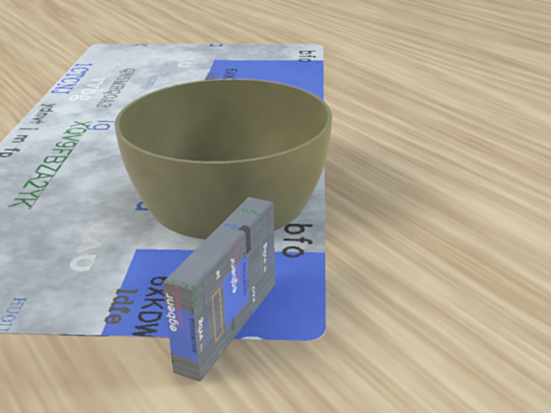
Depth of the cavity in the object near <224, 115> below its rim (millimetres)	44
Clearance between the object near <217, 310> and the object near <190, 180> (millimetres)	22
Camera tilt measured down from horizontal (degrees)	30
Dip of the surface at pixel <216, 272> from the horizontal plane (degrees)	89
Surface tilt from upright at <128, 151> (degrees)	2
